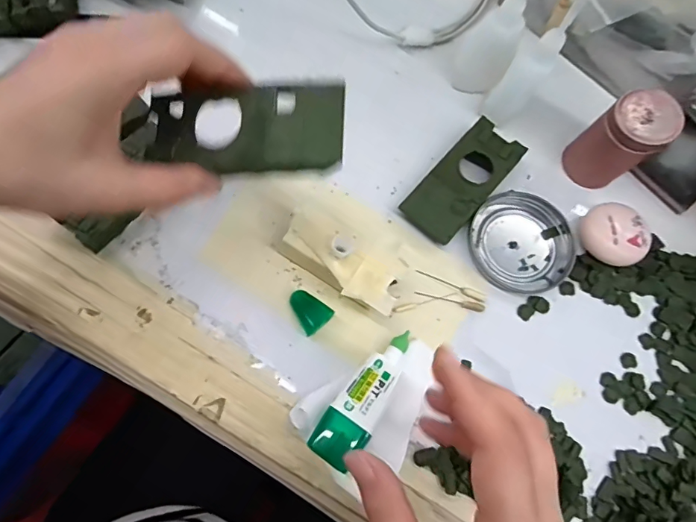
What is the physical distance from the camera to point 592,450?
12.58 inches

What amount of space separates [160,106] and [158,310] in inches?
5.66

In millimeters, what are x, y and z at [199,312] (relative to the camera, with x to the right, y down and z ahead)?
(-107, 37, 310)

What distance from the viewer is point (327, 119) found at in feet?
0.73

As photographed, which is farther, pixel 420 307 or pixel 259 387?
pixel 420 307

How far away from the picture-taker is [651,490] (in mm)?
308

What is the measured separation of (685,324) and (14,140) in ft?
1.41

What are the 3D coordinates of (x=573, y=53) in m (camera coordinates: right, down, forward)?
(0.192, -0.179, 0.412)

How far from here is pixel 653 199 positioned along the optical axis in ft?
1.27

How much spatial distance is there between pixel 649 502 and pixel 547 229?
19.5 cm

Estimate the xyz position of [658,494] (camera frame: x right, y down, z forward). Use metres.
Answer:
(0.199, 0.152, 0.307)

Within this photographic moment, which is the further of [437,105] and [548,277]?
[437,105]

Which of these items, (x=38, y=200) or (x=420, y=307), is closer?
(x=38, y=200)

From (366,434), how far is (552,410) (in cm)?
13.6

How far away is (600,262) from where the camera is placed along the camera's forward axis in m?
0.36

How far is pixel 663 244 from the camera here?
1.237 feet

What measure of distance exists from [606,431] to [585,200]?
17.5cm

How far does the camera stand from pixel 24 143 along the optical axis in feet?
0.55

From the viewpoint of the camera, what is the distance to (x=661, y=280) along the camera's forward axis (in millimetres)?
362

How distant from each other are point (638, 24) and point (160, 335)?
1.400 ft

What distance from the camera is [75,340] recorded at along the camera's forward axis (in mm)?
302

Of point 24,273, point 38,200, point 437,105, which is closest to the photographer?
point 38,200

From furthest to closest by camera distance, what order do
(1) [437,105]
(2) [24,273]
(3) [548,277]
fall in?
(1) [437,105] > (3) [548,277] > (2) [24,273]
